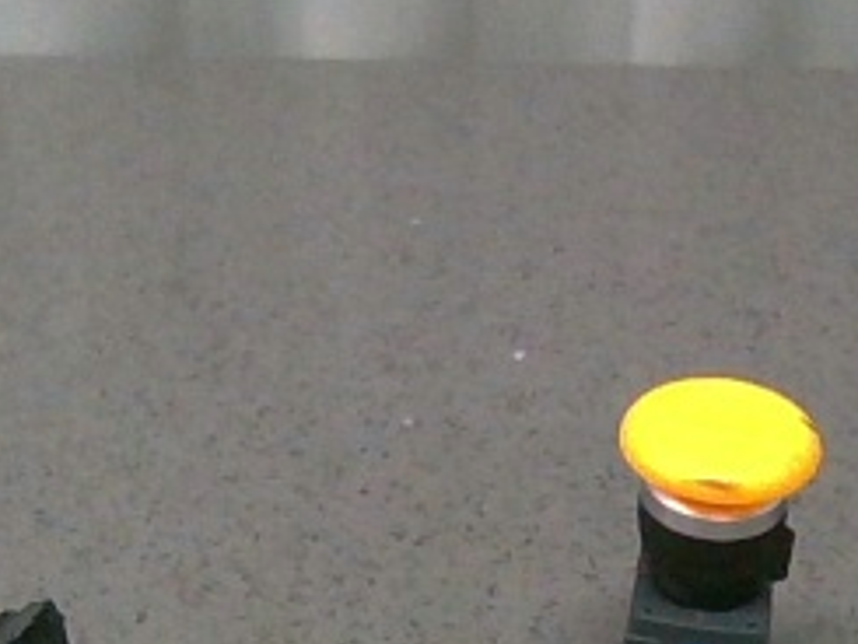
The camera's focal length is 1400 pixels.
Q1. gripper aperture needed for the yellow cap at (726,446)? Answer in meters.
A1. A grasp on the yellow cap at (726,446) requires a jaw opening of about 0.04 meters.

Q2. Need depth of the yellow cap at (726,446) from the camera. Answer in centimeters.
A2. The yellow cap at (726,446) lies at roughly 26 centimeters from the camera.

